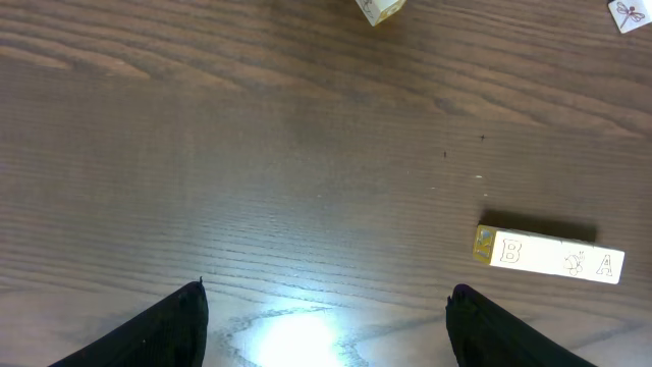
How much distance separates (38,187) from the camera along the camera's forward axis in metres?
0.264

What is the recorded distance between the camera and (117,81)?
265 millimetres

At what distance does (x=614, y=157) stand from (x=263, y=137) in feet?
1.072

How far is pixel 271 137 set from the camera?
27.9 cm

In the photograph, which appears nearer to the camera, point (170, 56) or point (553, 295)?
point (170, 56)

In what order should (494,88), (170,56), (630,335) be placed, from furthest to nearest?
(630,335), (494,88), (170,56)

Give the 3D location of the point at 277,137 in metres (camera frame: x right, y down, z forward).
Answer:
(-0.043, -0.040, 0.280)

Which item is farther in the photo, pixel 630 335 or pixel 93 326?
pixel 630 335

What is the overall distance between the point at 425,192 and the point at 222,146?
0.589 ft

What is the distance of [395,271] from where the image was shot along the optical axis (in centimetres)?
29.6

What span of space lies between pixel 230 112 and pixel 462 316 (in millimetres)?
241

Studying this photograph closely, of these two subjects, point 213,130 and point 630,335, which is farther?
point 630,335

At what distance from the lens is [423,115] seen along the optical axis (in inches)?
11.41

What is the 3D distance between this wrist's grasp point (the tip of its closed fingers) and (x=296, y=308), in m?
0.210

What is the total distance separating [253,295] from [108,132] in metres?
0.180

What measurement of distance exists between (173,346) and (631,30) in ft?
1.399

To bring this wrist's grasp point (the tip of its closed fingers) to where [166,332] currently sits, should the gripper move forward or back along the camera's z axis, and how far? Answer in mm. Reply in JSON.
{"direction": "back", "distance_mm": 22}

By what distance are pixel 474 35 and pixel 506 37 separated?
0.031 meters

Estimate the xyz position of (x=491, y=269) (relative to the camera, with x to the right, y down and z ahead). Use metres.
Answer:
(0.150, 0.079, 0.304)

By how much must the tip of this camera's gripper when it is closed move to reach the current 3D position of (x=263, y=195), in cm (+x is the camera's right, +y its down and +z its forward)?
(-5.5, -2.4, 18.6)

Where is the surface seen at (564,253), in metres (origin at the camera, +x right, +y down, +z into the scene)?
(0.198, 0.058, 0.274)

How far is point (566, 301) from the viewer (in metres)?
0.313

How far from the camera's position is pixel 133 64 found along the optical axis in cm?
26.6

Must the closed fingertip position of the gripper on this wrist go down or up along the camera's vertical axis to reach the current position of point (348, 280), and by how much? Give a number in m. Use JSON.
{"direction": "down", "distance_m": 0.051}

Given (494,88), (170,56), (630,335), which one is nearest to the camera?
(170,56)

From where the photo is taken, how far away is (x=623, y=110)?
30.7cm

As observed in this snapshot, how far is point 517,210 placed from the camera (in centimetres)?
30.3
